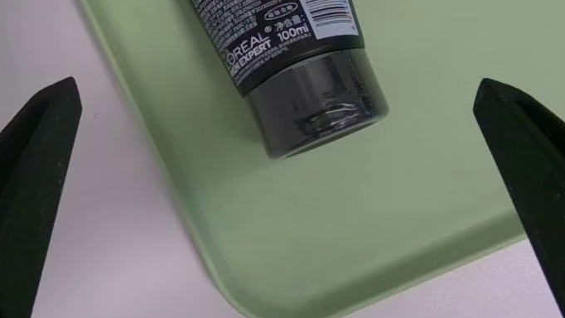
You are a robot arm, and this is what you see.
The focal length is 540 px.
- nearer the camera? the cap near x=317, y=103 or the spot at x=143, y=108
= cap near x=317, y=103
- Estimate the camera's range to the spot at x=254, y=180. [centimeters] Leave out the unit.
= 23.3
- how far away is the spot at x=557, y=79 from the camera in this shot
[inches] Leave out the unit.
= 9.0
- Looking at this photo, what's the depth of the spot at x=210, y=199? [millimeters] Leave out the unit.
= 235
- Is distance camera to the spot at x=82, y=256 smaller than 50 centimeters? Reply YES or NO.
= YES
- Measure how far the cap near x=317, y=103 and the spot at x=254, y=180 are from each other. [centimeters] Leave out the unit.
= 6.3
